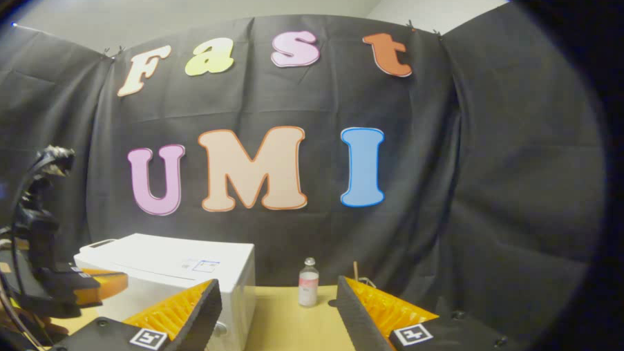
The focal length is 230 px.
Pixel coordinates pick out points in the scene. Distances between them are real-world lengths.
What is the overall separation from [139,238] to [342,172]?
0.720 metres

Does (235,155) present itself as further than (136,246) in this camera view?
Yes

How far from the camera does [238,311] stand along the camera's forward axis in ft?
1.099

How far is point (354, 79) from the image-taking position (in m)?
0.773

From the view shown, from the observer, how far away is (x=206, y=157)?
72.8 cm

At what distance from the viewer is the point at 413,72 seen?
30.30 inches

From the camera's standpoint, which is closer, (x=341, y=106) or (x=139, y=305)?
(x=139, y=305)

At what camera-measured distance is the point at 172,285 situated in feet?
0.966

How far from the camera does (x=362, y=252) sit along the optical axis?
765mm

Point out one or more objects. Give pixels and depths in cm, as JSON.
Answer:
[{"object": "microwave", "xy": [179, 267], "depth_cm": 36.4}, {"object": "little bottle", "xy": [308, 282], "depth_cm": 60.2}, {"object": "table", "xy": [290, 350], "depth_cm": 37.1}]

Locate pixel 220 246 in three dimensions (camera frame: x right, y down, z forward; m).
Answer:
(-0.248, 0.222, 0.546)

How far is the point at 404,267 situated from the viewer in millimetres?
791

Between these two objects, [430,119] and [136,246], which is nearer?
[136,246]

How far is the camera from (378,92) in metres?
0.774

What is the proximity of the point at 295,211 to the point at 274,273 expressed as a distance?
10.84 inches

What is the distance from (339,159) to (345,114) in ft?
0.616

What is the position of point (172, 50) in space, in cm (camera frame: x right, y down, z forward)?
(-63.5, -72.1, 75.2)

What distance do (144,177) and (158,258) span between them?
1.607 feet
